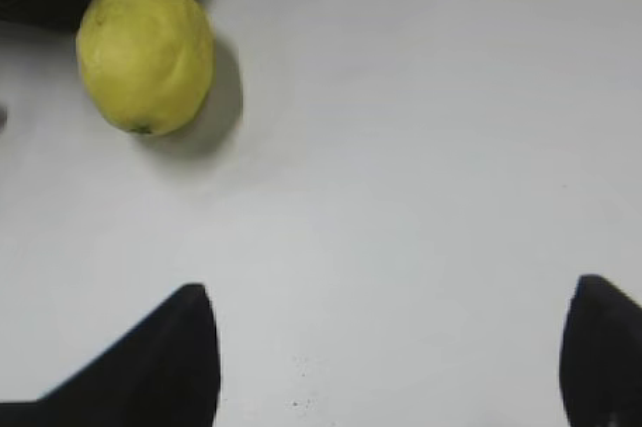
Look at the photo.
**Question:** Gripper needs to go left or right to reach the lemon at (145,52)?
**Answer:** Left.

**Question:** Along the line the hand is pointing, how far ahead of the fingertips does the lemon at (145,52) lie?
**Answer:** 0.225 m.

